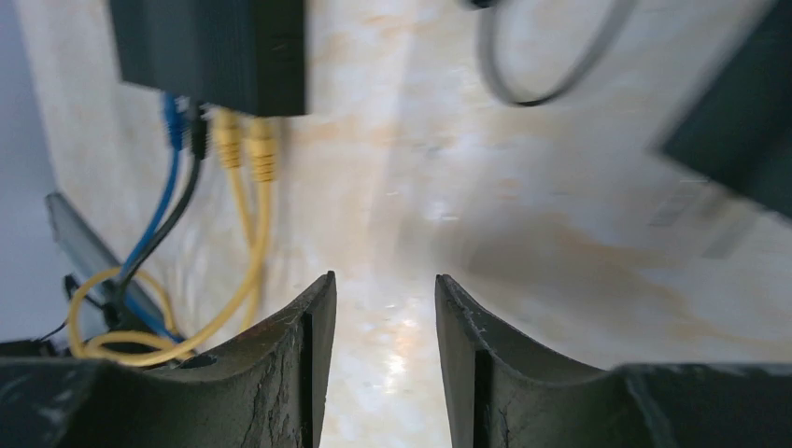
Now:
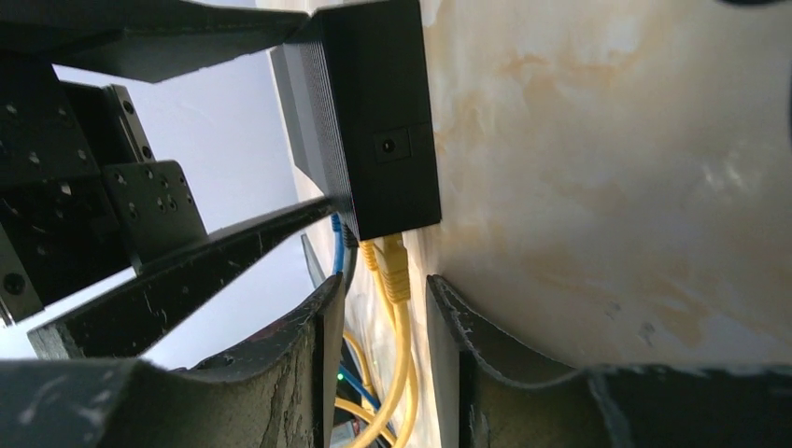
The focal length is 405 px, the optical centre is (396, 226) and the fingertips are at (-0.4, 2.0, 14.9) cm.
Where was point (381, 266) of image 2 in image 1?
[251, 152]
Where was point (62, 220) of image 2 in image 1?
out of view
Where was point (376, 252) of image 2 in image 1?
[245, 141]
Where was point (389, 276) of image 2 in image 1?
[261, 159]
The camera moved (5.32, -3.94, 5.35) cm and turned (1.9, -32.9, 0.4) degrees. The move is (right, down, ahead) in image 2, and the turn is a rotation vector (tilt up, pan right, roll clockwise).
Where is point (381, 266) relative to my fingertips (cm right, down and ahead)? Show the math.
Same point in image 1: (251, 152)
Lens distortion: small
Without the rotation = (251, 152) rotated by (-1.9, 32.9, -0.4) degrees = (491, 169)
Disparity in x = 491 - 381 = 110 px
Pixels from centre = 491 - 396 = 95 px
Depth = (focal length × move right - pixels from centre × move ahead) / disparity = (405 × 5.32 - 95 × 5.35) / 110 = (2154.6 - 508.25) / 110 = 1646.35 / 110 = 15.0 cm
Right of the camera = (x - centre x) × depth / focal length = (381 - 396) × 15.0 / 405 = -0.6 cm
Down from the camera = (y - centre y) × depth / focal length = (266 - 226) × 15.0 / 405 = 1.5 cm
From the fingertips = (right, down, depth) - fingertips = (-0.6, 1.5, 15.0) - (-0.4, 2.0, 14.9) = (-0.2, -0.5, 0.1) cm
Between the fingers? yes
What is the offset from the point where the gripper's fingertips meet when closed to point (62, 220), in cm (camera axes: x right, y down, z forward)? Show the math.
Same point in image 1: out of view, so can't triangulate
Estimated depth ≈ 13.5 cm
Right of the camera ≈ -11.3 cm
Down from the camera ≈ -0.2 cm
From the fingertips = (right, down, depth) - fingertips = (-11.3, -0.2, 13.5) - (-0.4, 2.0, 14.9) = (-10.9, -2.2, -1.4) cm
Between the fingers? no
